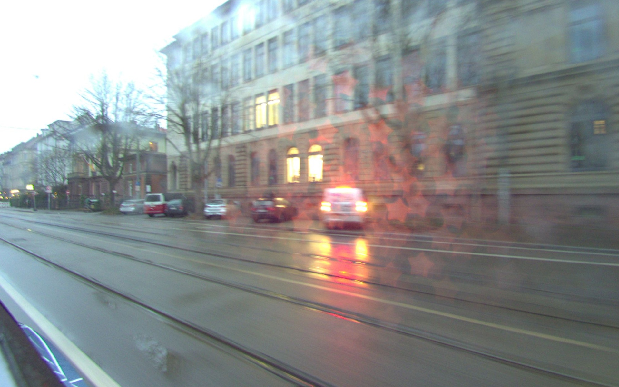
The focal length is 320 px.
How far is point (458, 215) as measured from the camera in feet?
58.4

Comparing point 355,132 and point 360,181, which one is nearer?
point 355,132

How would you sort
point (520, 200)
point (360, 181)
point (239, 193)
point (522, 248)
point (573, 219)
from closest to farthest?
1. point (522, 248)
2. point (573, 219)
3. point (520, 200)
4. point (360, 181)
5. point (239, 193)

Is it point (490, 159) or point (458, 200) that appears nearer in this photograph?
point (490, 159)

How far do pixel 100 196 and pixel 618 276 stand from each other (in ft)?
174

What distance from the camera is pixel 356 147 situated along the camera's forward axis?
84.4ft

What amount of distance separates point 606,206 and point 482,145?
5.56 metres

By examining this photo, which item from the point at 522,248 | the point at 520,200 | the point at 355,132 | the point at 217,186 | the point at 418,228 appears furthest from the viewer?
the point at 217,186

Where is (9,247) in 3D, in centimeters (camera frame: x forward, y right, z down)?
(1124, -1030, 186)

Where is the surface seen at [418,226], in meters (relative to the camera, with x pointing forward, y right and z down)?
(12.97, 4.61, 1.32)

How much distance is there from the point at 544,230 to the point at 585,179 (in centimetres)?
269

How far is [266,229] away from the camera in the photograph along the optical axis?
18093mm

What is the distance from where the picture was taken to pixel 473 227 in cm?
1616

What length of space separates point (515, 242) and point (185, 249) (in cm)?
1121

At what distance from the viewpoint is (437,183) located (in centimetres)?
1834

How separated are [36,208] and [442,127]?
6504cm

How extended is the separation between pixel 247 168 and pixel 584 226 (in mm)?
23223

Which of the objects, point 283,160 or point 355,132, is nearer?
point 355,132

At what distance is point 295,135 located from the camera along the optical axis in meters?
25.3

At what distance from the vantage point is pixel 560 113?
14609 millimetres

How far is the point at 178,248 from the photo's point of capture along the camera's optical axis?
34.6 feet

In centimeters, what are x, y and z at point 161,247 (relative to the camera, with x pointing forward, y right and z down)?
(1078, -481, 179)

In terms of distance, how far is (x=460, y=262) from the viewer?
1719cm
